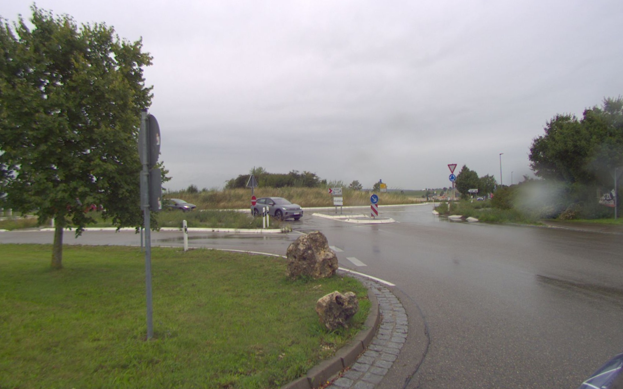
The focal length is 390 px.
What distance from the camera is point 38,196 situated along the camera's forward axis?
726cm

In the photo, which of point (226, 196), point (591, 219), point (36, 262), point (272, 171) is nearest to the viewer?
point (36, 262)

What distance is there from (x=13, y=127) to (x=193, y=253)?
6.20 m

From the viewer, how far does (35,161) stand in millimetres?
7180

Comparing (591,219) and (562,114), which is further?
(562,114)

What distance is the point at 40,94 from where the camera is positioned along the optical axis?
753 centimetres

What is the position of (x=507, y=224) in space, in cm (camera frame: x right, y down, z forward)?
(962, 146, 1994)

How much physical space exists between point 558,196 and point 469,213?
5.30 metres

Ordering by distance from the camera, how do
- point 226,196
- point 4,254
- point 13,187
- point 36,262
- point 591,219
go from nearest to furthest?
point 13,187
point 36,262
point 4,254
point 591,219
point 226,196

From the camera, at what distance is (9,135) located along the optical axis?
7.10 m

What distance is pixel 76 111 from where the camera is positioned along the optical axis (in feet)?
25.6

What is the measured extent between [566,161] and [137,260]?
2324 cm

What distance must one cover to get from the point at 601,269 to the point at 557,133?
23256 millimetres

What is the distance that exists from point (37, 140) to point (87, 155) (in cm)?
94

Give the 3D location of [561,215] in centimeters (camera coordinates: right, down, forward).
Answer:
(1504, 120, 2470)

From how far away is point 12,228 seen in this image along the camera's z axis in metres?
26.9

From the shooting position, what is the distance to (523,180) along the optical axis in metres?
34.1

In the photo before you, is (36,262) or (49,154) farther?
(36,262)

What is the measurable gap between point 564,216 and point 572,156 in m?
3.48

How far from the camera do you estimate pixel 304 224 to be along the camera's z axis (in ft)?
78.2

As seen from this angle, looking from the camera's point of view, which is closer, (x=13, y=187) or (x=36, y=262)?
(x=13, y=187)

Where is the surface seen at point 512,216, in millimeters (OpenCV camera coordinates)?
(11431, 1209, 23199)

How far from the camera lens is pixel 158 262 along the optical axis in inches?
431
